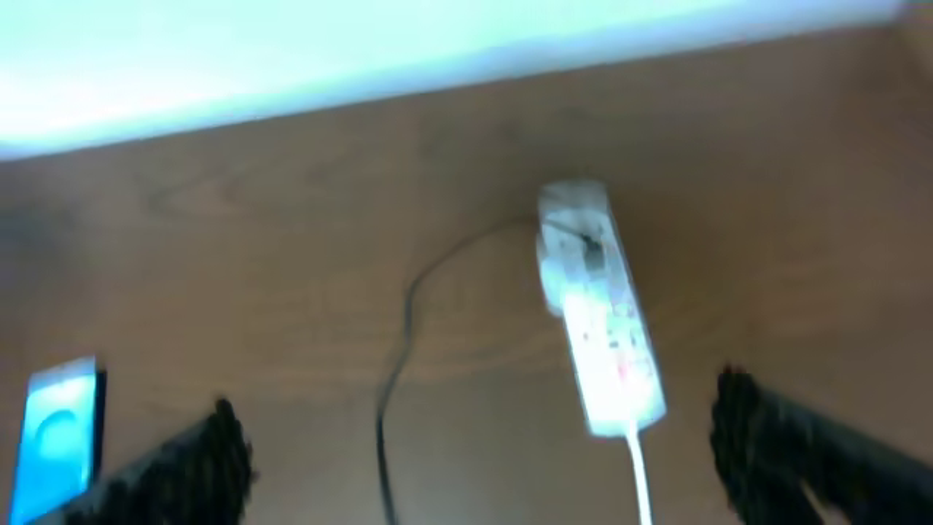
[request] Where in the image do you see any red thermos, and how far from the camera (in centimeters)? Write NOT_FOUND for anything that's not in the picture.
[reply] NOT_FOUND
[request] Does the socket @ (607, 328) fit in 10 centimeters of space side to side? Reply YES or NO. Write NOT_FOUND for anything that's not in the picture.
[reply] YES
